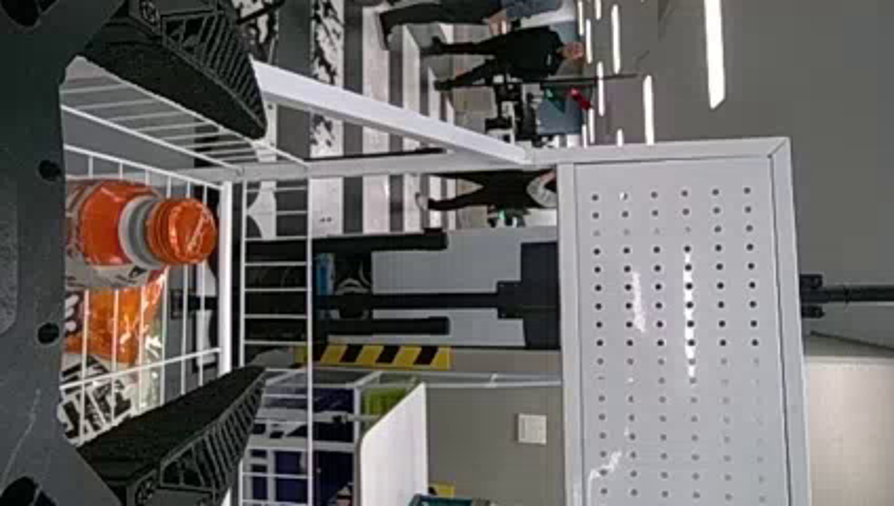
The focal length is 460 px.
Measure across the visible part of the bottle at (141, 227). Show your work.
Real span ~ 5.9 cm
Edges: (141, 184), (141, 285)
Apparent span = 285 - 184 = 101 px
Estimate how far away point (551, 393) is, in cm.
203.7
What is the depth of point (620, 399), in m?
0.394
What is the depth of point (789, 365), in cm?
37.4
